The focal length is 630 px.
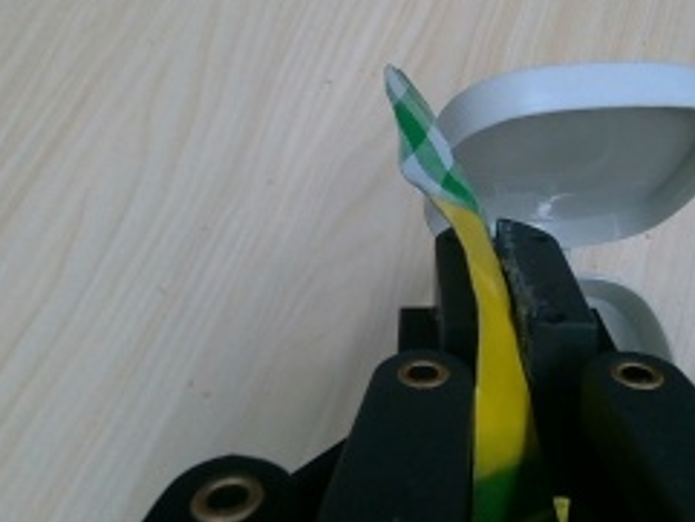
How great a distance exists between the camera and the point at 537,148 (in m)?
0.15

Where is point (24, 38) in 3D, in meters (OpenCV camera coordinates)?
(-0.170, -0.119, 0.355)

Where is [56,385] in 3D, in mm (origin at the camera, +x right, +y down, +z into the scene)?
(-125, 54, 295)

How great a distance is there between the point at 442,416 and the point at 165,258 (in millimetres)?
264

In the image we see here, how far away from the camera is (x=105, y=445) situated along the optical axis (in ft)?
0.94

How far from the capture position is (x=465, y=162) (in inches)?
5.58

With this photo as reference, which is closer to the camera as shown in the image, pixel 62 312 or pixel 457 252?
pixel 457 252

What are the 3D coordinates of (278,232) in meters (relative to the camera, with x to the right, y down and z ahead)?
(-0.032, -0.014, 0.311)

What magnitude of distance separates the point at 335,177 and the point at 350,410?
11.5cm

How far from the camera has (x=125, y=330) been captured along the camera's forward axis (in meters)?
0.30

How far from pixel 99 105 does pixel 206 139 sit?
5.9cm

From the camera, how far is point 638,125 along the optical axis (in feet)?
0.45

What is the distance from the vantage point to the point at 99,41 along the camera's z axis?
352 mm

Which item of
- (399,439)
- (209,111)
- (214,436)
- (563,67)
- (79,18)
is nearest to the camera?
(399,439)

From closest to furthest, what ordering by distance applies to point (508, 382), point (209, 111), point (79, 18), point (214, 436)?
point (508, 382) < point (214, 436) < point (209, 111) < point (79, 18)

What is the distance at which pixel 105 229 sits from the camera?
1.041ft

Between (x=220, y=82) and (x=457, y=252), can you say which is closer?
(x=457, y=252)

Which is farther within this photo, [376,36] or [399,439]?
[376,36]

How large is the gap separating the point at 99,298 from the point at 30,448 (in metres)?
0.07

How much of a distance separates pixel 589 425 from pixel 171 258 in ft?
0.87

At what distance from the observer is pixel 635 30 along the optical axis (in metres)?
0.34

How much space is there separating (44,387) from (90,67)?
166 millimetres

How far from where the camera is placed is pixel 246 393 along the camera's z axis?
28.8 cm
